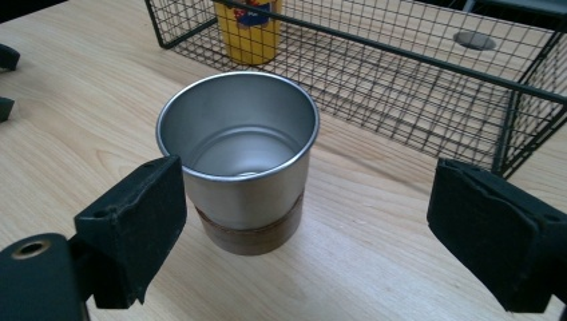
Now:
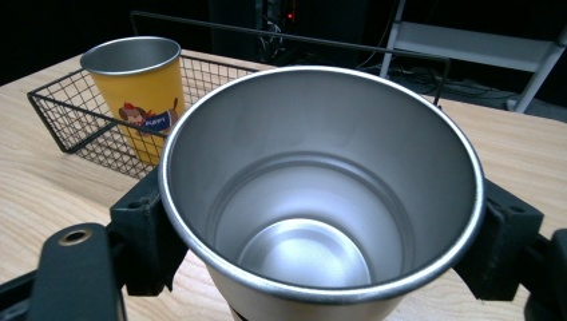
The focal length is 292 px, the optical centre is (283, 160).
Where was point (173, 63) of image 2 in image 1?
out of view
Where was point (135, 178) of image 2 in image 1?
[225, 73]
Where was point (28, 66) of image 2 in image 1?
out of view
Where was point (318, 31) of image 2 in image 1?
out of view
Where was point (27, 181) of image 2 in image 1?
[131, 67]
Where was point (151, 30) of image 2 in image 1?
out of view
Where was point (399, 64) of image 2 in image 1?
hidden
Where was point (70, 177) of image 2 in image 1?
[168, 67]
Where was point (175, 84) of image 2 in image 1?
out of view
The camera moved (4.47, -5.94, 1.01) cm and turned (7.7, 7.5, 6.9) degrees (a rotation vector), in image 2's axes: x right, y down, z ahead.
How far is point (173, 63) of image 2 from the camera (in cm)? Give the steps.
In image 1: out of view, so can't triangulate
Depth ≈ 25.6 cm
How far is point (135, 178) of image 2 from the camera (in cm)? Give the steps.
In image 1: (225, 73)
Lens distortion: small
Corrected for the turn = (225, 73) rotated by (-7.7, -7.5, -6.9) degrees = (178, 122)
Disparity in y = 122 - 178 = -56 px
Pixels from centre = 122 - 160 = -38 px
Depth = (focal length * move down - pixels from centre * move ahead) / disparity = (292 * (-5.94) - (-38) * 1.01) / (-56) = (-1734.48 - (-38.38)) / (-56) = -1696.1 / (-56) = 30.3 cm
